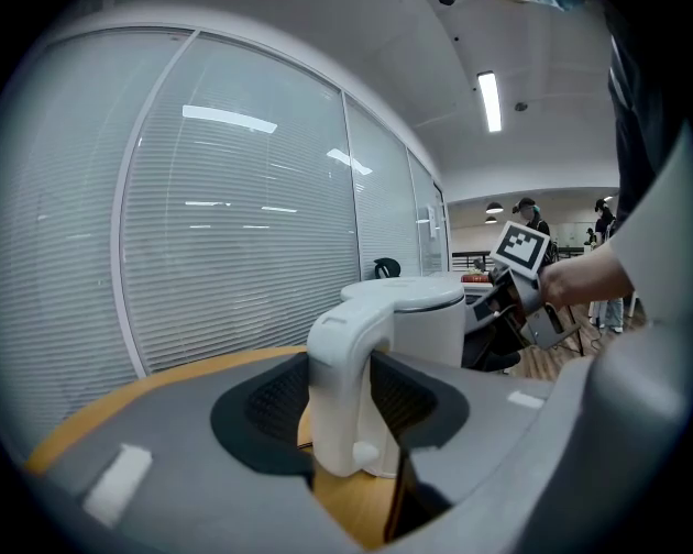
Given the spot at x=393, y=247 and the spot at x=311, y=386, the farther one from the lens is the spot at x=393, y=247.
Given the spot at x=235, y=203 and the spot at x=488, y=233, the farther one from the lens is the spot at x=488, y=233.
Given the spot at x=450, y=168 and the spot at x=348, y=262, the farther one from the lens is the spot at x=450, y=168.
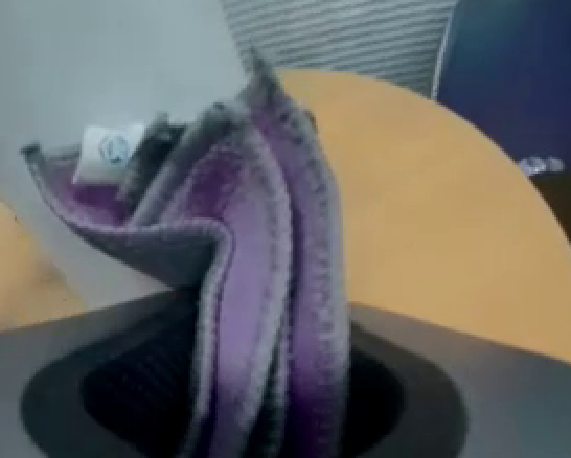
Given the spot at x=367, y=151 and the spot at x=511, y=306, the farther one from the lens is the spot at x=367, y=151.
Given the spot at x=42, y=291 and the spot at x=442, y=249, the farther one from the lens is the spot at x=42, y=291.
Given the spot at x=446, y=124 and the spot at x=431, y=13, the farther one from the lens is the spot at x=431, y=13.
